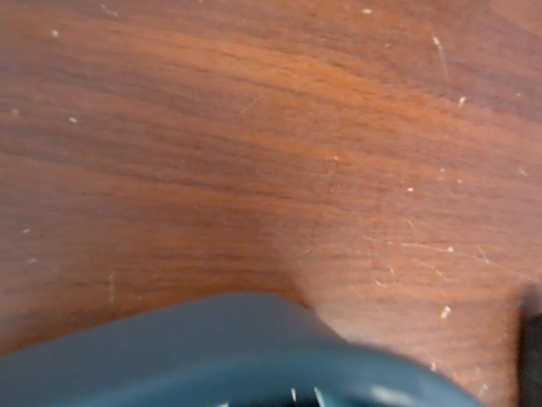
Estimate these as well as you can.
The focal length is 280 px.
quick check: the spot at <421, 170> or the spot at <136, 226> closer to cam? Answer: The spot at <136, 226> is in front.
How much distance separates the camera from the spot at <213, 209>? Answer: Roughly 9.3 cm from the viewpoint.
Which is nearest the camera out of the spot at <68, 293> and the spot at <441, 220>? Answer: Should be the spot at <68, 293>.
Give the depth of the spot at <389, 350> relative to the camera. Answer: Estimated at 10.9 cm.
